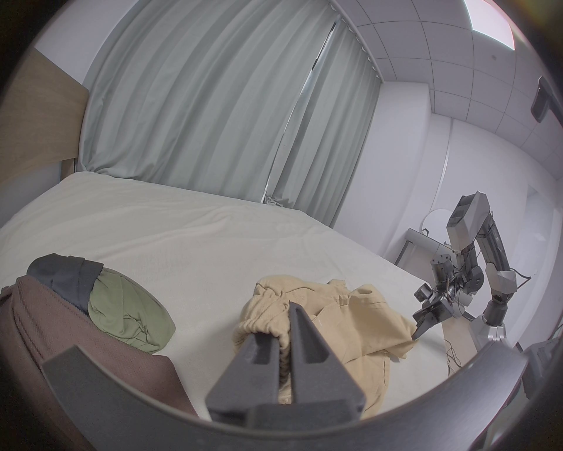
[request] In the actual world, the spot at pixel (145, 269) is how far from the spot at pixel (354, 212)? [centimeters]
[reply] Close to 231.6 centimeters.
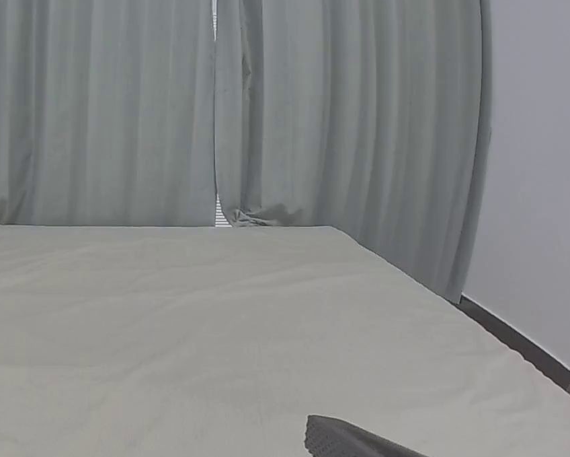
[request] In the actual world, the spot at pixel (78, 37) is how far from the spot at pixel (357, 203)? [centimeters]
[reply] Close to 137.6 centimeters.
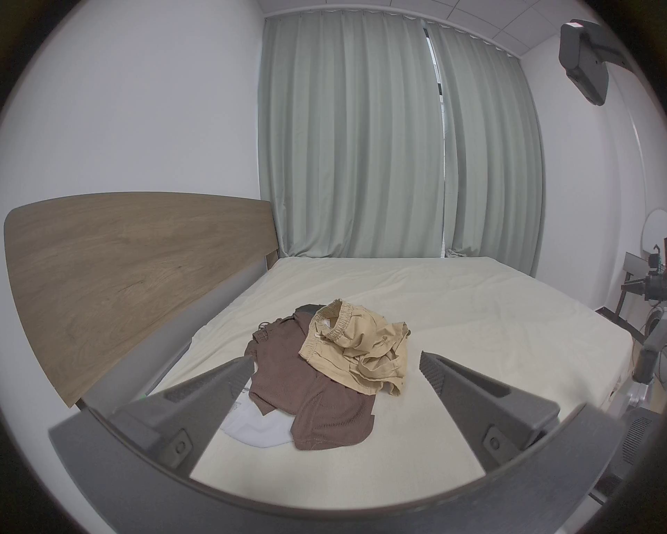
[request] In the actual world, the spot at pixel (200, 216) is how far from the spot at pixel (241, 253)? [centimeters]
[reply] Close to 34.2 centimeters.
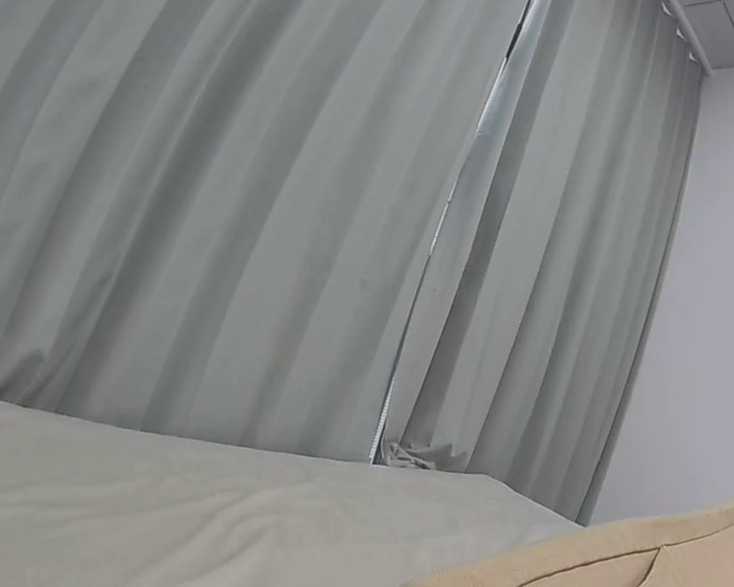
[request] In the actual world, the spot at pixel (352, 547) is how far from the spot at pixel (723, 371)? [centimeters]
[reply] Close to 196.9 centimeters.
